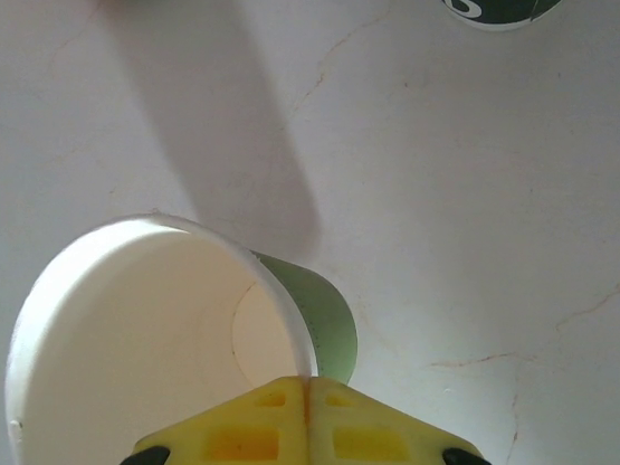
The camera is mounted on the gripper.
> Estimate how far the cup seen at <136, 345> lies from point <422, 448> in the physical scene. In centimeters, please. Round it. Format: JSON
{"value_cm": 11}
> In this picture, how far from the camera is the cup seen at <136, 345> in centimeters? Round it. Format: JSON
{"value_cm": 14}
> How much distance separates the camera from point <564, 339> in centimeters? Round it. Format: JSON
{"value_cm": 18}
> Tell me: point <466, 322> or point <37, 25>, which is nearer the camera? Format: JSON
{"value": "point <466, 322>"}
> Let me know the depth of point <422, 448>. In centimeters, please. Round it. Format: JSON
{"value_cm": 6}
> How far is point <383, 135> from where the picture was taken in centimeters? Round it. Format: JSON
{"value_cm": 21}
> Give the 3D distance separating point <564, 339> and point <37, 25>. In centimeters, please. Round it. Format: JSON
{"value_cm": 36}
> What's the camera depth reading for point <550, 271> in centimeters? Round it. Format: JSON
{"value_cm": 19}
